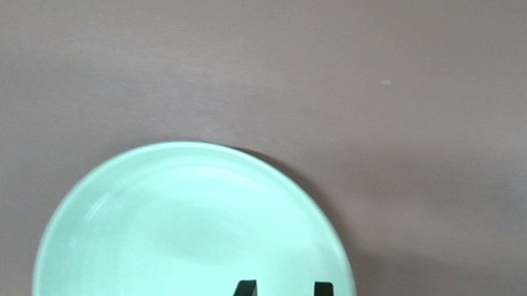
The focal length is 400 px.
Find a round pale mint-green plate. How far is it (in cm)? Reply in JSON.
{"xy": [148, 246], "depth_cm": 26.2}
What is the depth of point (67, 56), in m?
0.264
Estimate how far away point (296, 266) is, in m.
0.254
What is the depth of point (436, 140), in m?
0.248
